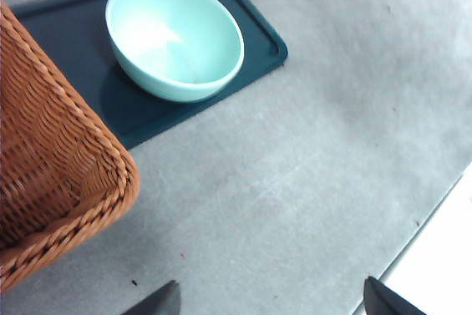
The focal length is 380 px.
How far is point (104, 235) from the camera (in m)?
0.304
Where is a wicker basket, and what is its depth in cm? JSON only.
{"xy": [69, 177], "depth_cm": 29.6}
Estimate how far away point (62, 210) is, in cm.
29.0
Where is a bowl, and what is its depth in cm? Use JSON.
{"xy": [179, 47], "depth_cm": 39.3}
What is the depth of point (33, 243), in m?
0.234
